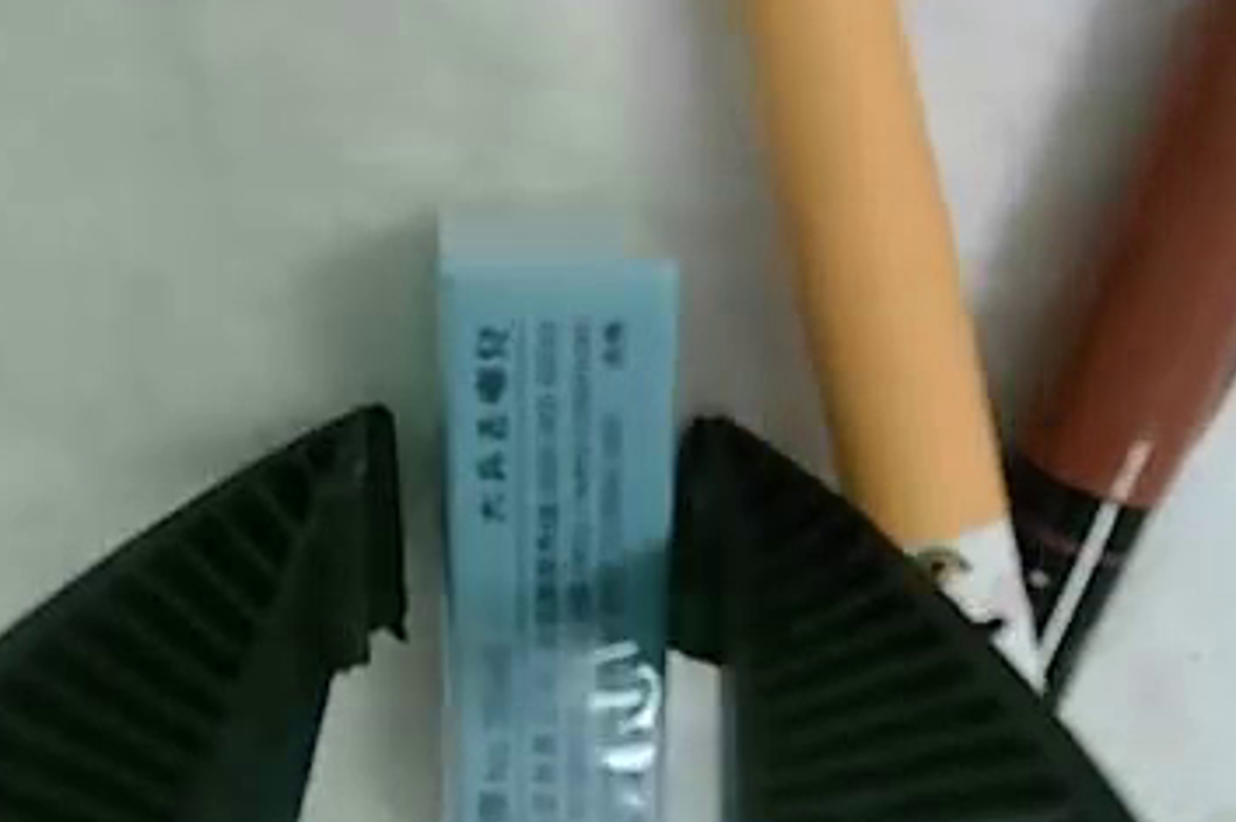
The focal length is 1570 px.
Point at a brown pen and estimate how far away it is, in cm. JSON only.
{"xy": [1192, 239], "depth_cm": 12.9}
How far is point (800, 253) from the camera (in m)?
0.13
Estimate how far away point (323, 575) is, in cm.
11.5
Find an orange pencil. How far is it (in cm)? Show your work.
Pixel: (831, 61)
Opposite edges: (762, 133), (923, 100)
Span in pixels = √((923 − 762)² + (133 − 100)²) = 164 px
Real span ≈ 1.3 cm
Depth = focal length × real span ÷ span in pixels = 1570 × 1.3 ÷ 164 = 12.4 cm
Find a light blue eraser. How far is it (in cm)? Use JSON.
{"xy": [561, 694], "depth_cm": 12.2}
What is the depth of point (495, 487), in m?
0.12
